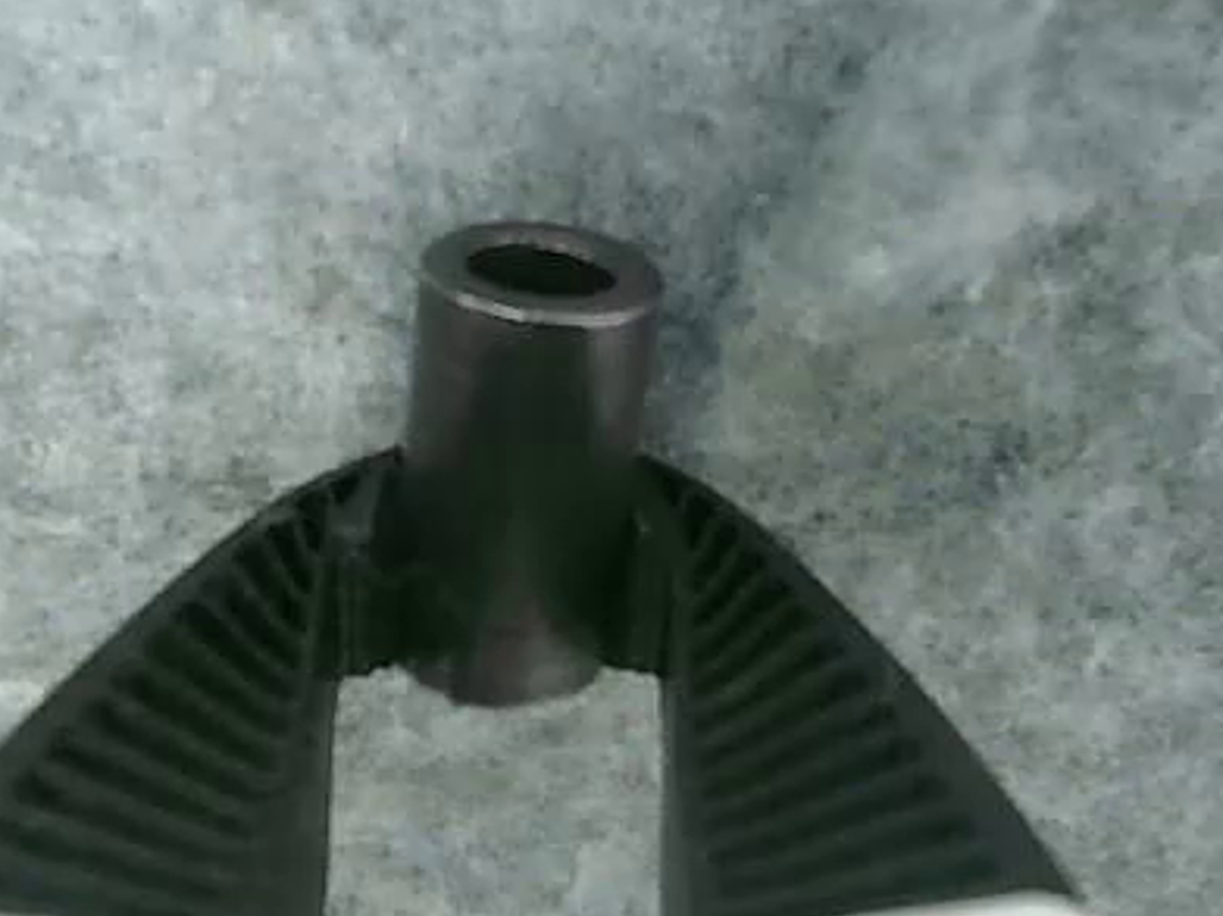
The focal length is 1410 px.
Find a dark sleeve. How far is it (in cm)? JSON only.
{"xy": [542, 345], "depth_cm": 9.9}
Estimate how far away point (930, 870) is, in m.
0.08
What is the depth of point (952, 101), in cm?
11.9
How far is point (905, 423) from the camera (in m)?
0.13
